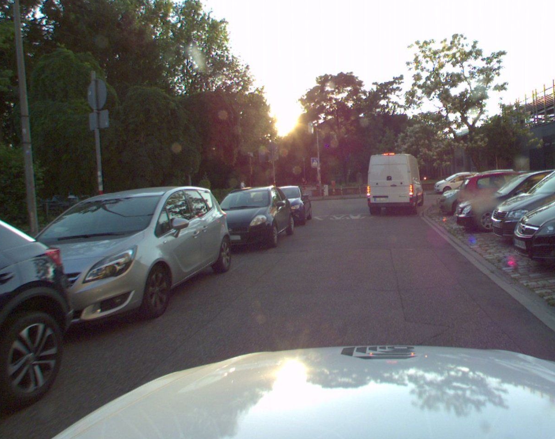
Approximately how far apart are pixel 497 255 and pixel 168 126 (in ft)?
45.8

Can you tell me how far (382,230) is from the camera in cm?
1313

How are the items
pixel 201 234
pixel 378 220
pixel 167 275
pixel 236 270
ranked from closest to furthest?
pixel 167 275
pixel 201 234
pixel 236 270
pixel 378 220

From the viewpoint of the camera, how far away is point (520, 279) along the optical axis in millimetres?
6226

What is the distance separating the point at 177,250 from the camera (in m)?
6.51

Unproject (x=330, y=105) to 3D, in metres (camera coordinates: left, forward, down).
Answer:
(-6.75, 54.22, -13.93)

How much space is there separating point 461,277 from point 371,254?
268 centimetres

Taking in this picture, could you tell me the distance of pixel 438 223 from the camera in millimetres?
14565

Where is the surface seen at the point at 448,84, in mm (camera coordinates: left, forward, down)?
(-13176, 31905, -10259)

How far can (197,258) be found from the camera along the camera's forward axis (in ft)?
23.7

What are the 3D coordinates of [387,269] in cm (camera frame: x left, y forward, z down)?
(-194, 766, 88)

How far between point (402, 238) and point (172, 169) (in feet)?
34.6

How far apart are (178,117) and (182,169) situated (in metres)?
2.08

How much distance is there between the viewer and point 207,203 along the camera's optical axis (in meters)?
8.17

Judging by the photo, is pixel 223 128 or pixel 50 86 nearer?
pixel 50 86

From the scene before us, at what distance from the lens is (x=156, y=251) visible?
6013 mm

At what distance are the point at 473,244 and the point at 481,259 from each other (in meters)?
1.71

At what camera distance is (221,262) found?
8.32m

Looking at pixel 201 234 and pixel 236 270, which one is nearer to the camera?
pixel 201 234

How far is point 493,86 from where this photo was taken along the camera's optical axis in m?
30.4

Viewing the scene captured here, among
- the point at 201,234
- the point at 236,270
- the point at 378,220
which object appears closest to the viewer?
the point at 201,234

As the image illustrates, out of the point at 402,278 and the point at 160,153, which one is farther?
the point at 160,153

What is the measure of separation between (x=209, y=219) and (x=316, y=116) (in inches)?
1879
